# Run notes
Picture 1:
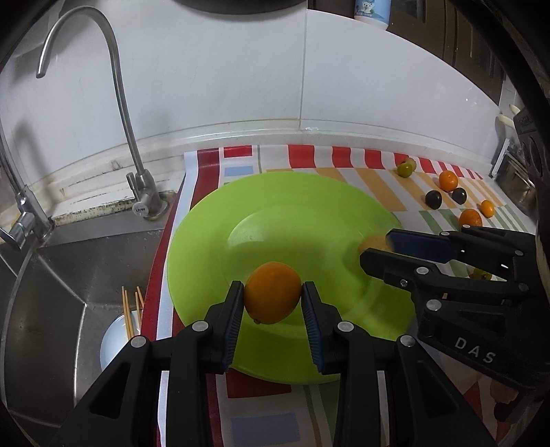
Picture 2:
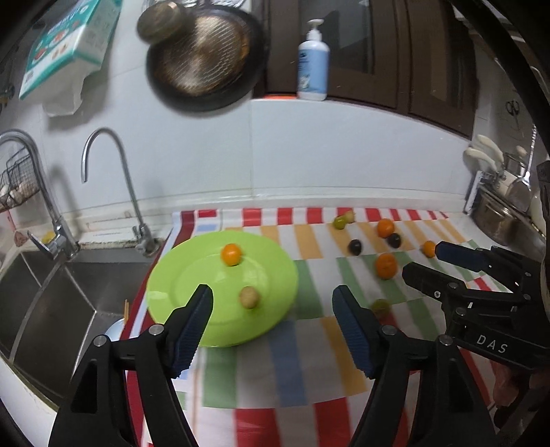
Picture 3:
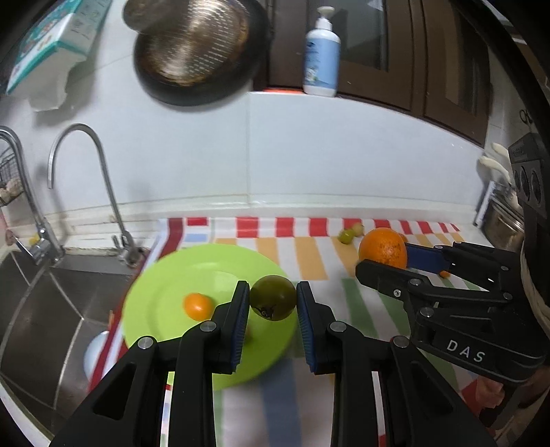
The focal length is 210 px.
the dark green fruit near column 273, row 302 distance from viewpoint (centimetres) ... 11.3
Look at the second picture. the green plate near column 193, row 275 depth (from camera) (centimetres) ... 30.9
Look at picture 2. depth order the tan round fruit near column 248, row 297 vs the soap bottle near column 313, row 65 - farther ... soap bottle
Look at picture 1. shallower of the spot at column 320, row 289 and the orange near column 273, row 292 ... orange near column 273, row 292
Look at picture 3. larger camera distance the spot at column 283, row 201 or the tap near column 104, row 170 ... spot at column 283, row 201
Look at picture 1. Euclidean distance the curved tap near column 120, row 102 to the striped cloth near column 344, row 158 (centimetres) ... 32.6
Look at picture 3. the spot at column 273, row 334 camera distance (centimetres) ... 21.0
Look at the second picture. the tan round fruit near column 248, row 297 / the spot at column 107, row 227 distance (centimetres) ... 44.4
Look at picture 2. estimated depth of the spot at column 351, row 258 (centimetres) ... 35.3
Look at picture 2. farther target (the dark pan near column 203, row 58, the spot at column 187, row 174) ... spot at column 187, row 174
